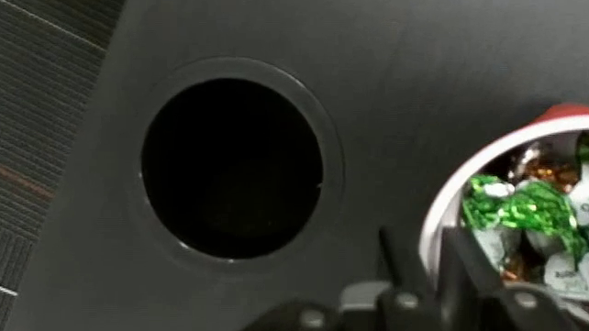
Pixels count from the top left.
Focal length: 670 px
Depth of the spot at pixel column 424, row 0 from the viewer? approx. 10.0 inches
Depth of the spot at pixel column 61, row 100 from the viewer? approx. 41.6 inches
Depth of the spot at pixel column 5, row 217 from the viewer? approx. 43.4 inches
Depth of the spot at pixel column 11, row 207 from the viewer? approx. 43.2 inches
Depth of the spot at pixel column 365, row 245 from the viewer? approx. 10.8 inches
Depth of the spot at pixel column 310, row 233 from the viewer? approx. 10.9 inches
